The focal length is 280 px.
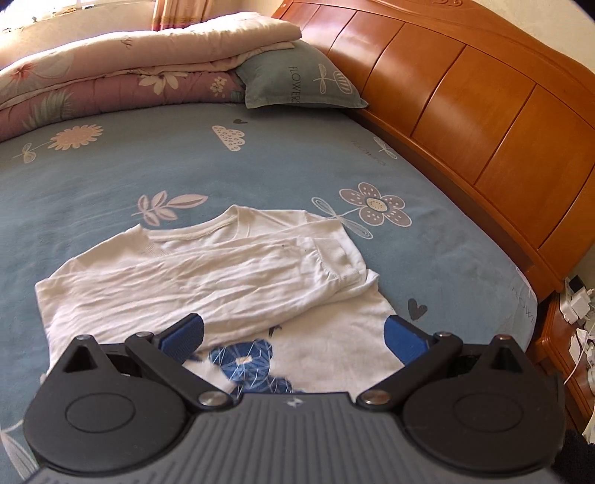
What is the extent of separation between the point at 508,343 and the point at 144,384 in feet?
0.373

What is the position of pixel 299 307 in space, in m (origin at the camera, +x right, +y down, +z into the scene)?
(0.007, 0.067, 0.327)

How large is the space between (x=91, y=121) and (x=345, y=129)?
0.772m

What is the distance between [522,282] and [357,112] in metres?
0.775

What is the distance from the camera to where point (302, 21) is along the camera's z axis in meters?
1.030

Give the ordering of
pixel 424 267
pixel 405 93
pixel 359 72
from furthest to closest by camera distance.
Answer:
pixel 359 72
pixel 405 93
pixel 424 267

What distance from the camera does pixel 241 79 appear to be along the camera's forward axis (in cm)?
74.6

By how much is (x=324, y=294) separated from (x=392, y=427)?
0.977ft

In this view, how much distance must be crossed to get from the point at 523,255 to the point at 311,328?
0.642 meters

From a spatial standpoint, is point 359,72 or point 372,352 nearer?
point 372,352

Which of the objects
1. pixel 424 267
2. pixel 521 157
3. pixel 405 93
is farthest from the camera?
pixel 405 93

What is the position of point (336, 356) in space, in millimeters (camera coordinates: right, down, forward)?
(50, 123, 306)

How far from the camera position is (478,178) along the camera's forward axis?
0.630 metres

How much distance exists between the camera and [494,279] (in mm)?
495

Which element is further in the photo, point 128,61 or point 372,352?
point 128,61

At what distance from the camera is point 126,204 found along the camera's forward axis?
14.93 inches

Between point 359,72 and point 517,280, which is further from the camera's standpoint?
point 359,72

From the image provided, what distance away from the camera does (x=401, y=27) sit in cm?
69.3

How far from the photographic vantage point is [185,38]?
0.582 m

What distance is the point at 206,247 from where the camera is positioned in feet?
1.162

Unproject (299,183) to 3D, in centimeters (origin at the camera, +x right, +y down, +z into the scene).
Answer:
(0.9, -13.3, 53.4)

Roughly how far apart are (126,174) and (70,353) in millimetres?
461

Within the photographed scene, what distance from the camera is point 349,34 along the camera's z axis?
0.855 metres
